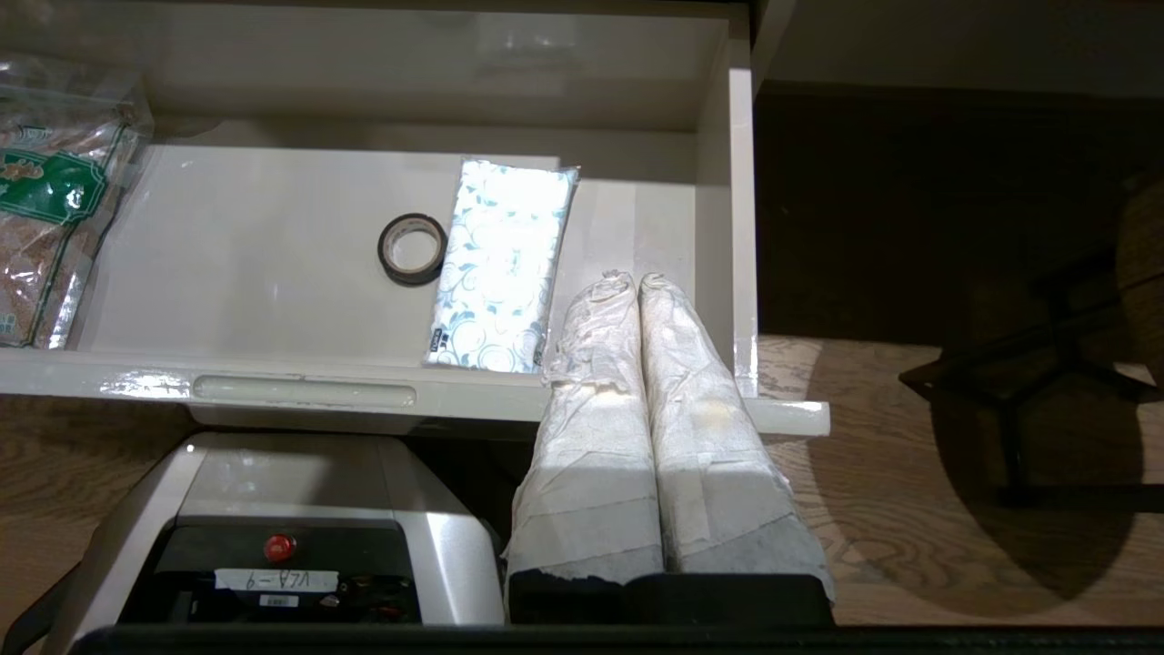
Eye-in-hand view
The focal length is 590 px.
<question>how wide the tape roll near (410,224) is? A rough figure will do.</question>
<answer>Close to 0.06 metres.</answer>
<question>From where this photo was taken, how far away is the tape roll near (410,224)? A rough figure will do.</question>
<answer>Roughly 0.55 metres.</answer>
